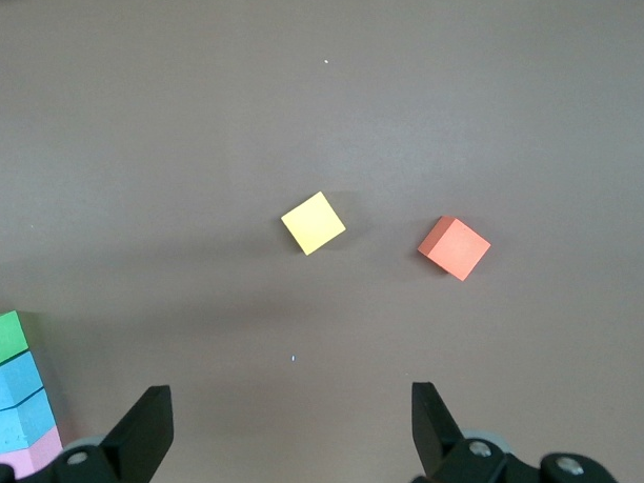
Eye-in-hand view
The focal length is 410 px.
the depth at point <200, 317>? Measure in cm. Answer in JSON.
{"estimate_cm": 60.4}
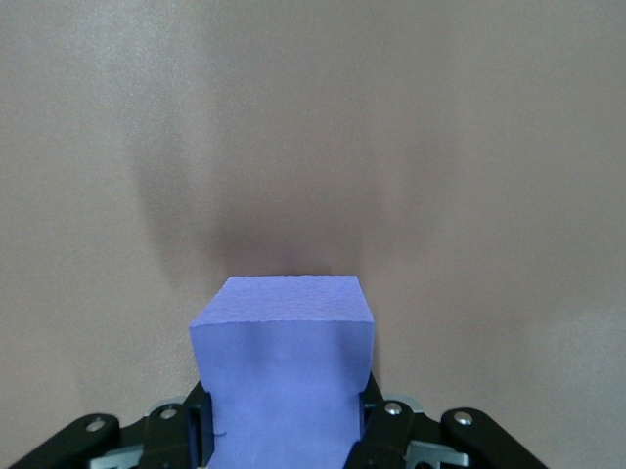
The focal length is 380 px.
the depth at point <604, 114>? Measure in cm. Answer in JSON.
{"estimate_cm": 18.8}
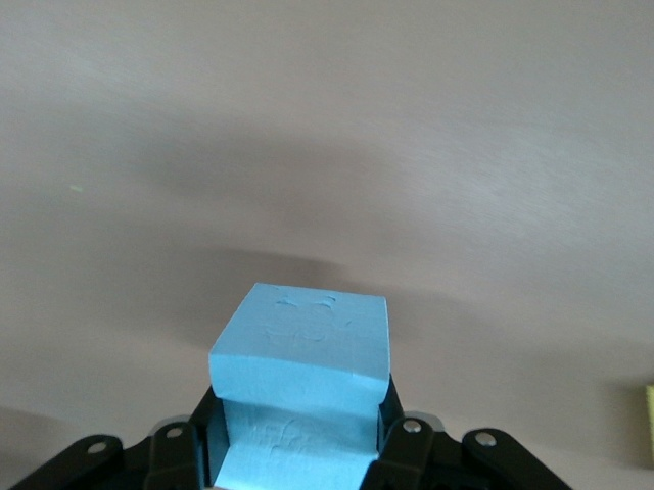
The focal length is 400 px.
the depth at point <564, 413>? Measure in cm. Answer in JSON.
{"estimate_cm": 24.4}
